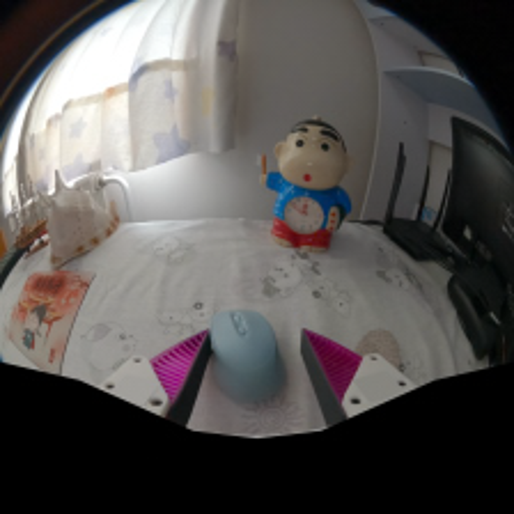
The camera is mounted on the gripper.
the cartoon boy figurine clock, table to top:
20.1 centimetres
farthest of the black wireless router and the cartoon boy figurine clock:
the black wireless router
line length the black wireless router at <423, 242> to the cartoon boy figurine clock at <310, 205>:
31.5 centimetres
